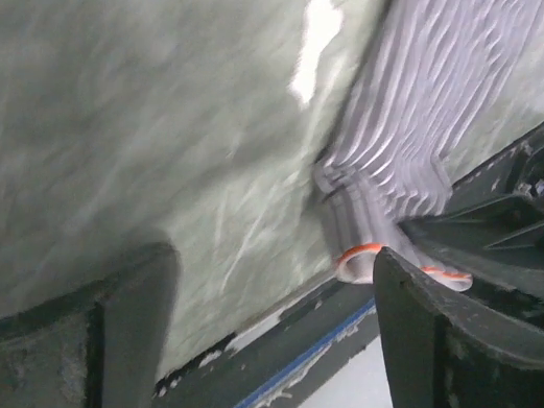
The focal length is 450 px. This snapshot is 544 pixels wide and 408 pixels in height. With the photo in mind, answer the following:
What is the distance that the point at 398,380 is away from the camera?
0.360 feet

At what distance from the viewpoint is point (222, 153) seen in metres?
0.146

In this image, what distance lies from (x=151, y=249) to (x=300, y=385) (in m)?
0.186

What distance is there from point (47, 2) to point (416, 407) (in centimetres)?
11.3

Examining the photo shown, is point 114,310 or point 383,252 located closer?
point 114,310

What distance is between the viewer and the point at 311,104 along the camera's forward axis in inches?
6.42

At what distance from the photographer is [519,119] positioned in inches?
13.41

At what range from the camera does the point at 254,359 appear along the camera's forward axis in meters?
0.234

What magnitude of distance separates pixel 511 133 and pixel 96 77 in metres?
0.330

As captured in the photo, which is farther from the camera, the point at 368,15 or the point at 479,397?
the point at 368,15

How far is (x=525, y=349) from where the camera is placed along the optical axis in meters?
0.066

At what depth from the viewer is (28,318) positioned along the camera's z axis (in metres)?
0.086

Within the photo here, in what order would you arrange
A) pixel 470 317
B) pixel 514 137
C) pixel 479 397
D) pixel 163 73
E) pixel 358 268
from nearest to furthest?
pixel 479 397 < pixel 470 317 < pixel 163 73 < pixel 358 268 < pixel 514 137

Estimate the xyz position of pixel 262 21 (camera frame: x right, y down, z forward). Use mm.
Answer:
(-3, -53, 129)

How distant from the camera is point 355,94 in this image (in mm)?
176

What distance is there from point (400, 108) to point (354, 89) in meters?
0.024

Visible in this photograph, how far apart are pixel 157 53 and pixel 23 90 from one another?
32 millimetres

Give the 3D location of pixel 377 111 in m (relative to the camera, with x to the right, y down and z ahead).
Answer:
(0.042, -0.037, 0.178)

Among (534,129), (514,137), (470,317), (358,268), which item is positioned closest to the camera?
(470,317)

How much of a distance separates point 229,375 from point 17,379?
0.173m

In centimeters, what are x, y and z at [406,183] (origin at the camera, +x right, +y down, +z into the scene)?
(6.4, -1.0, 21.0)

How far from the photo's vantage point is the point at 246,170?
158 millimetres
